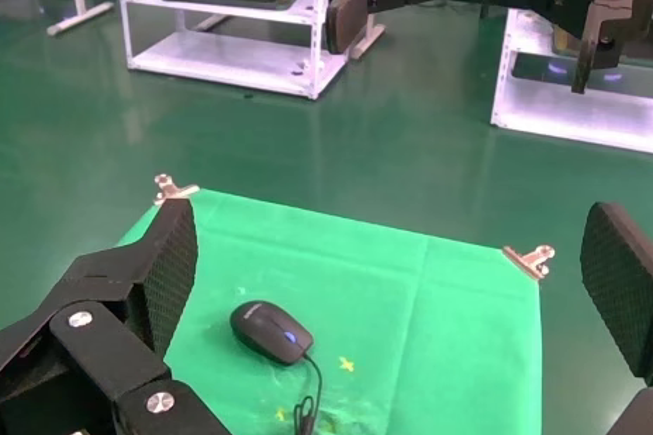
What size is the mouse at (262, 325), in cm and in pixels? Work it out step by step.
Actual size: about 9.9 cm
Opposite edges: (237, 309), (305, 354)
Size in pixels = sqrt((305 - 237)^2 + (354 - 309)^2) = 82 px
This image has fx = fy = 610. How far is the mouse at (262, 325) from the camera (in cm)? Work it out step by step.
Depth = focal length * actual size / size in pixels = 610 * 9.9 / 82 = 73.6 cm
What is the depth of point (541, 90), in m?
3.06
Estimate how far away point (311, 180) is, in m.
2.35
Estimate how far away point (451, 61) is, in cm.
342.3
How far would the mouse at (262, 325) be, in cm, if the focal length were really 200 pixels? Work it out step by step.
Depth = focal length * actual size / size in pixels = 200 * 9.9 / 82 = 24.1 cm
